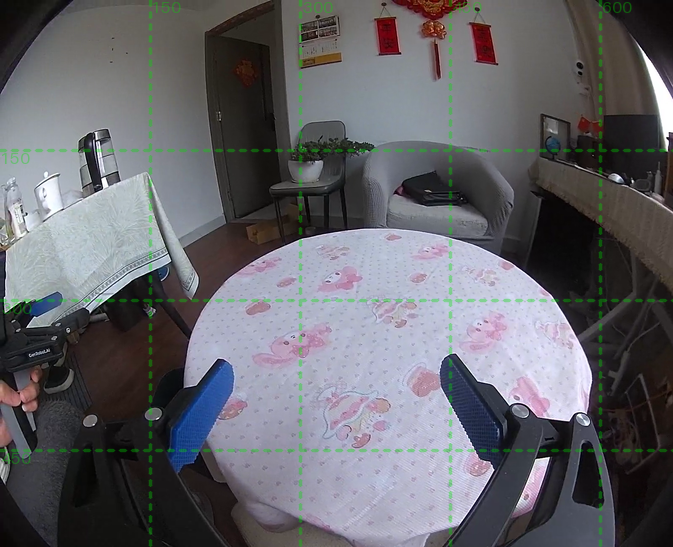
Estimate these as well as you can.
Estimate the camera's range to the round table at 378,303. 30.7 centimeters
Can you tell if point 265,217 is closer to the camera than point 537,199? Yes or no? No
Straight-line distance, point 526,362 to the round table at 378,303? 18.6 centimeters
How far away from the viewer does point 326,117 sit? 154.9 centimeters
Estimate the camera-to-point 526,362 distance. 20.1 centimeters
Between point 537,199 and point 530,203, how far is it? 9.5 centimeters
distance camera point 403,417 17.9 centimeters
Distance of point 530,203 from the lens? 118.9 centimeters
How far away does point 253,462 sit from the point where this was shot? 15.1 centimeters
